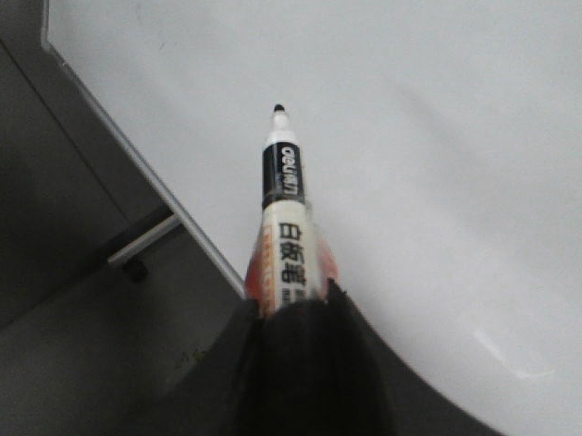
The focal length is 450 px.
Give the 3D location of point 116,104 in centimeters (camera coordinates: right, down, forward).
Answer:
(-21.7, -14.1, 56.6)

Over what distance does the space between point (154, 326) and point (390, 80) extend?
1.052 metres

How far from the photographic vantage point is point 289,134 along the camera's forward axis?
16.1cm

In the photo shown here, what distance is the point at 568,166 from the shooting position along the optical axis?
237mm

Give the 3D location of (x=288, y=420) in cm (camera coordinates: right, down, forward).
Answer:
(0.0, 2.9, 6.6)

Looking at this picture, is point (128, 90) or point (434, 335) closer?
point (434, 335)

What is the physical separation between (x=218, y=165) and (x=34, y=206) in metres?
0.971

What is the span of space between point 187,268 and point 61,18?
2.497 ft

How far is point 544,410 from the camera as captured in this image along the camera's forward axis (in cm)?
27.0

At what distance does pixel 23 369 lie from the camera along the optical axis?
114.1 centimetres

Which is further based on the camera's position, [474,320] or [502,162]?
[474,320]

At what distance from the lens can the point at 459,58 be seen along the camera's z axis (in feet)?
0.871

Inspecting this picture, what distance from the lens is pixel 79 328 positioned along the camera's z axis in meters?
1.194

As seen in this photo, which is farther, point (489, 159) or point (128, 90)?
point (128, 90)

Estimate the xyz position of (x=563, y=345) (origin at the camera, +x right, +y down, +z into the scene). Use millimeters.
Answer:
(150, 70, 254)

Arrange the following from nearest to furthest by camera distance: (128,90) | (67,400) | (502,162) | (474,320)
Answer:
(502,162) → (474,320) → (128,90) → (67,400)

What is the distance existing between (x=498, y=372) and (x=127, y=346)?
1.056 meters

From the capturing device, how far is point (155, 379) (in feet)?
3.670

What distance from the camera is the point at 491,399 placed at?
11.57 inches

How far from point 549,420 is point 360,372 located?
9.85 inches

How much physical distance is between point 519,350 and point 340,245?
0.141 m

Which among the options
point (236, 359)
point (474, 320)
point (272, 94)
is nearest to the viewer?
point (236, 359)

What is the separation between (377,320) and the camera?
0.351m
